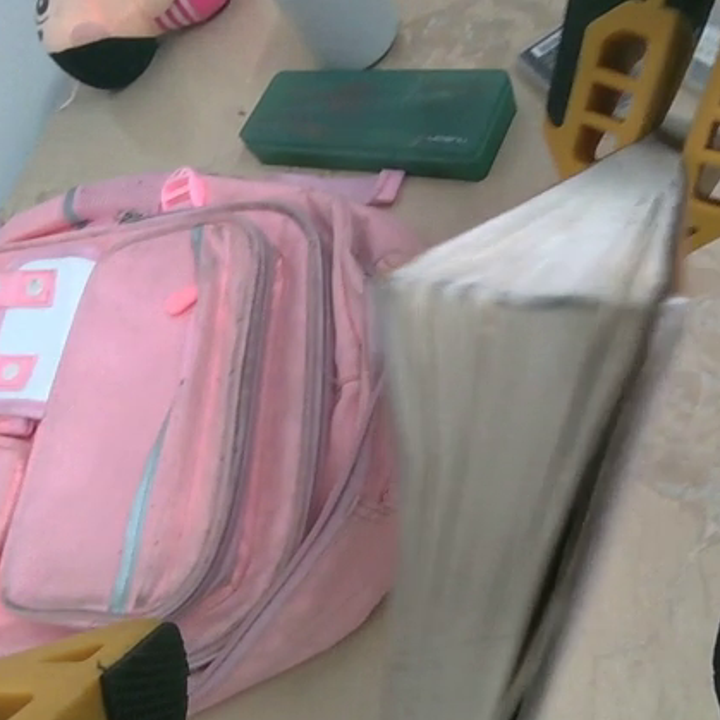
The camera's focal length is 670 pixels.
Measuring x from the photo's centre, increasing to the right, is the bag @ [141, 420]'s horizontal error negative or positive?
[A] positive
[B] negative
B
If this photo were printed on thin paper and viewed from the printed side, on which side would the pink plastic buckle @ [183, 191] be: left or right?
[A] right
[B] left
B
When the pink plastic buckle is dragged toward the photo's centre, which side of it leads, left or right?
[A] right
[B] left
A
